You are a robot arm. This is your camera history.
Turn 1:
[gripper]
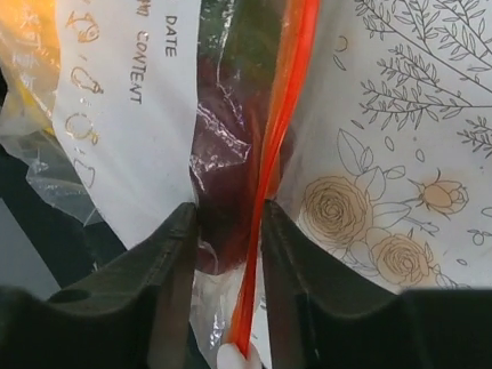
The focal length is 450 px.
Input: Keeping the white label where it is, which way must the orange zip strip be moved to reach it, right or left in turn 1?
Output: left
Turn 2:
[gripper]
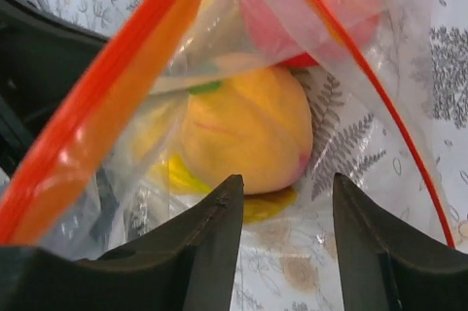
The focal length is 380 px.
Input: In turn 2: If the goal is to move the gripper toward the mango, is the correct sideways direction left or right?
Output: left
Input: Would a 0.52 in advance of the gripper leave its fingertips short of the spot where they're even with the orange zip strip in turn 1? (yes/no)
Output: yes
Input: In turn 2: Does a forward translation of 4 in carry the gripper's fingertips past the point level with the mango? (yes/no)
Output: yes
